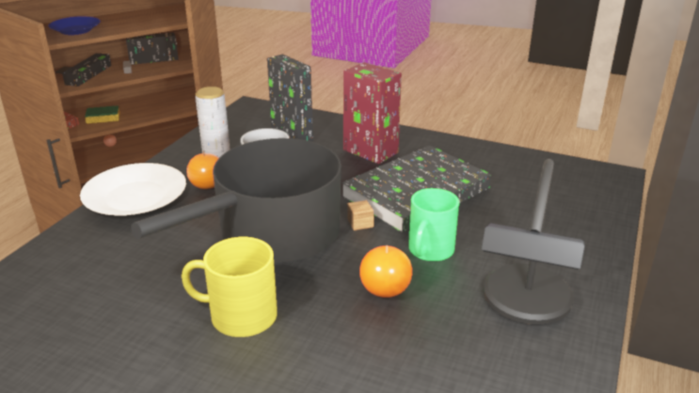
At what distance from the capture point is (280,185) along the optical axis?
3.933 ft

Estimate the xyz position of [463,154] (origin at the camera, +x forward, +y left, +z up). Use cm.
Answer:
(135.3, -22.6, 8.3)

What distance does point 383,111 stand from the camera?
1.270 metres

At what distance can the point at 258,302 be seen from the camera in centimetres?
88.9

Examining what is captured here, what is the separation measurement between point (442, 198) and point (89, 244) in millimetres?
563

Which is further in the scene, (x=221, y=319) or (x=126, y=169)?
(x=126, y=169)

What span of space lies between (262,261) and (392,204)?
0.941 feet

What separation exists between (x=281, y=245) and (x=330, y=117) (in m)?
0.533

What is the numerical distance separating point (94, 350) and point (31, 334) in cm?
9.8

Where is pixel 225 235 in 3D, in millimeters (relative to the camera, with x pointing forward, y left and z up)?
(1076, 195, -61)

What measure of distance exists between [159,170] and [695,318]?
1299 millimetres

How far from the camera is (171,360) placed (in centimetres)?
87.0

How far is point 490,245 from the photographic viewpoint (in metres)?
0.646

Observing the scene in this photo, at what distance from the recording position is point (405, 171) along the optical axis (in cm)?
123.5

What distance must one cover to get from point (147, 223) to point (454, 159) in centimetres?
61.1

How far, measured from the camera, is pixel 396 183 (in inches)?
47.15

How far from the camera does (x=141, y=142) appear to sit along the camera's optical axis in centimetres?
247.3

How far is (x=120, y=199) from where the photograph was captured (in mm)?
1198

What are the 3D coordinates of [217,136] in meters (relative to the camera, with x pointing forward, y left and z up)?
(1.304, 0.251, 0.114)
